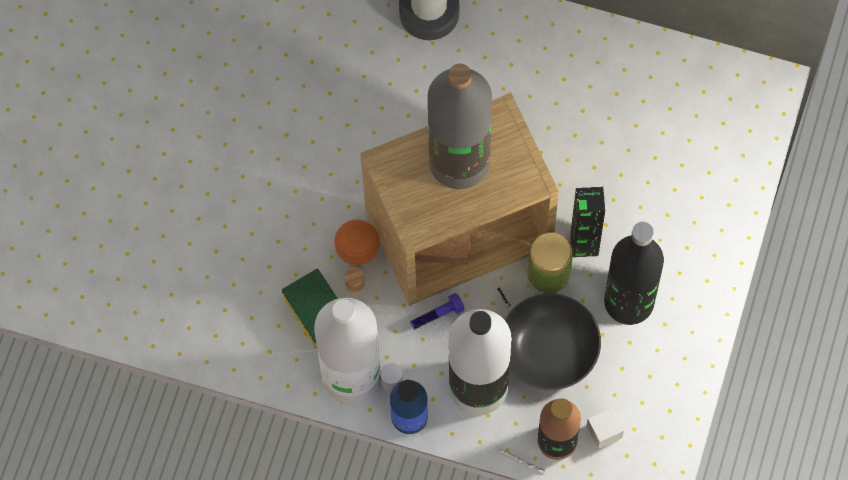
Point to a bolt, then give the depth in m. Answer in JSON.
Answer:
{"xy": [440, 311], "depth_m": 3.920}

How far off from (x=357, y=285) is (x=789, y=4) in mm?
767

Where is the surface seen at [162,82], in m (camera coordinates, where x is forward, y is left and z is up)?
(4.077, 0.406, 0.245)

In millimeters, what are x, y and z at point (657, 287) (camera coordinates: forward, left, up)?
(3832, -341, -69)

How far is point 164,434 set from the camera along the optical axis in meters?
4.524

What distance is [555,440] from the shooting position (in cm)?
376.7

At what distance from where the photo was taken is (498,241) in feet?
13.016

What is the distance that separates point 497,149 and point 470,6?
41.1cm

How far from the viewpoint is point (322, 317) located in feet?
12.056

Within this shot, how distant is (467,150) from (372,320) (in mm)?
278

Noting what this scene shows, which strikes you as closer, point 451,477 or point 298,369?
point 298,369

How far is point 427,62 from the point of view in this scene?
160.78 inches

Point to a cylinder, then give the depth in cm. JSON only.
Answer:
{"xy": [390, 376], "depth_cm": 386.7}

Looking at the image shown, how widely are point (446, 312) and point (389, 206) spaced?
0.246 meters

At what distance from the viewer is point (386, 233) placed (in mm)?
3860

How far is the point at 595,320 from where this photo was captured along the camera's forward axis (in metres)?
3.896

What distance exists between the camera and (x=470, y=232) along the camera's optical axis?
3942 mm

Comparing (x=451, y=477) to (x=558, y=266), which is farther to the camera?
(x=451, y=477)

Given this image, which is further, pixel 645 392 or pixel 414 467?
pixel 414 467
